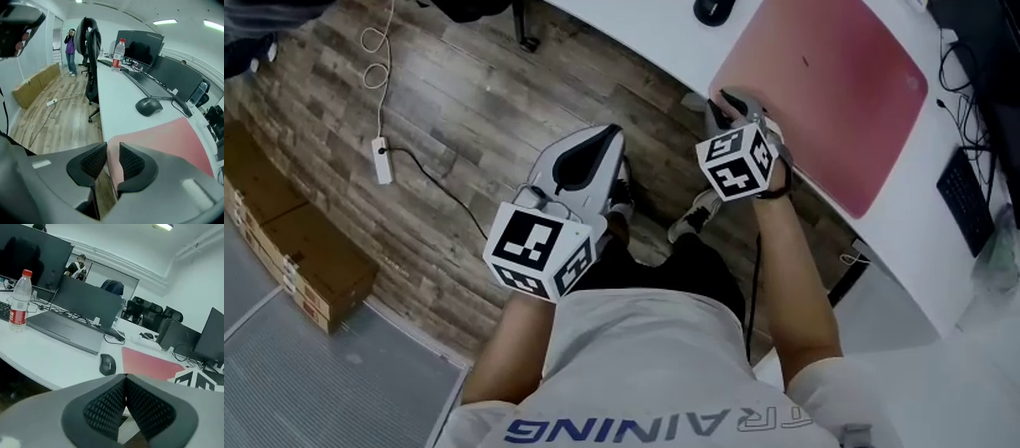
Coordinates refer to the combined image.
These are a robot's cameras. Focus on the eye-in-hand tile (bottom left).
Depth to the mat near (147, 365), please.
roughly 549 mm
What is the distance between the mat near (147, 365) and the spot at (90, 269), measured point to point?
roughly 3991 mm
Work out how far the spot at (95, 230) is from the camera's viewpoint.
roughly 2664 mm
